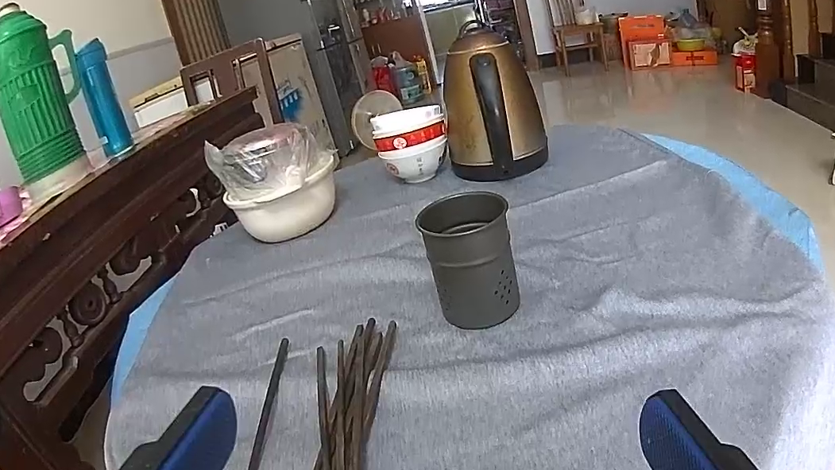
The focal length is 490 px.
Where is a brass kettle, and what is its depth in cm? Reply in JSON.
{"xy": [494, 112], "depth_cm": 62.2}
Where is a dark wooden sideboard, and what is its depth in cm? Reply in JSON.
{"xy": [17, 335], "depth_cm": 41.2}
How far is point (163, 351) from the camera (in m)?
0.518
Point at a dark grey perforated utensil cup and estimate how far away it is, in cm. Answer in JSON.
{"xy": [485, 263], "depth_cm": 40.7}
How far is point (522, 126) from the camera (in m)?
0.701
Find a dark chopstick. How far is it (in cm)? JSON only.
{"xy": [282, 353], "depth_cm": 45.9}
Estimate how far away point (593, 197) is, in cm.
61.0
